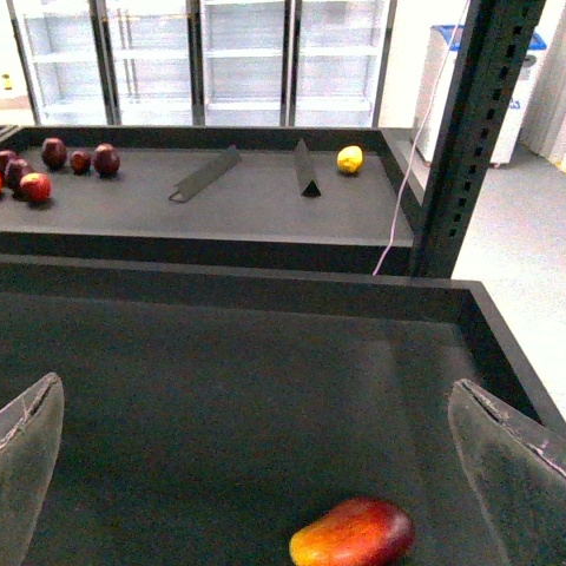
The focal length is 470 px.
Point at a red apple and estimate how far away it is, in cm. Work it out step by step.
Location: (34, 185)
Endpoints: (20, 187), (50, 187)
Size in pixels = 50 - 20 = 30 px
Actual size ~ 7.4 cm
Distance from the camera = focal length * actual size / size in pixels = 470 * 7.4 / 30 = 115.9 cm
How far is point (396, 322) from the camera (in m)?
0.791
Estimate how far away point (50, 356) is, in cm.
72.4
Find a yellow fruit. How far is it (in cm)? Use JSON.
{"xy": [351, 156], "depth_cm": 130.8}
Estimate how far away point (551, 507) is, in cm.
7.4
